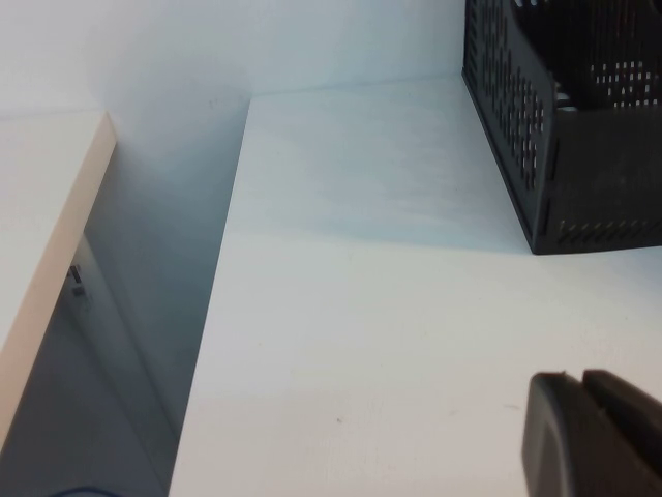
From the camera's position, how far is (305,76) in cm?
57.0

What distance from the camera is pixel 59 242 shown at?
1.471 ft

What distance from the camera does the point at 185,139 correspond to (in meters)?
0.610

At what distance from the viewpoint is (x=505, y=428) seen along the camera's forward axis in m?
0.292

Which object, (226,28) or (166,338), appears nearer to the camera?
(226,28)

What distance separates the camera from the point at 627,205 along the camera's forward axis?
36.5 cm

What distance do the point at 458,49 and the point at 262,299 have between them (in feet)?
1.044

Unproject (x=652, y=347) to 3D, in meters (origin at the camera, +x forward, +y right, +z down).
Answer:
(0.320, 0.165, 0.046)

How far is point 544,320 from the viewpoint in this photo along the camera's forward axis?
13.45 inches

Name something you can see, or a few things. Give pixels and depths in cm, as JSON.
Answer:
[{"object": "stand", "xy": [563, 125], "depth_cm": 33.1}]

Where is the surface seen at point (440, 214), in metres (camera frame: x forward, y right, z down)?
(0.425, 0.077, -0.029)

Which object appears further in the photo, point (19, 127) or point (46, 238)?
point (19, 127)

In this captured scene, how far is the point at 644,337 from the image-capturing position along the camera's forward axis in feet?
1.067

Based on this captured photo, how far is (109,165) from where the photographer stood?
0.627m

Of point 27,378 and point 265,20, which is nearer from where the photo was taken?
point 27,378

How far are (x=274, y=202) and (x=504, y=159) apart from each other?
168 millimetres

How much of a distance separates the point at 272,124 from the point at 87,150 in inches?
6.20

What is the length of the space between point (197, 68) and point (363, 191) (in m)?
0.216
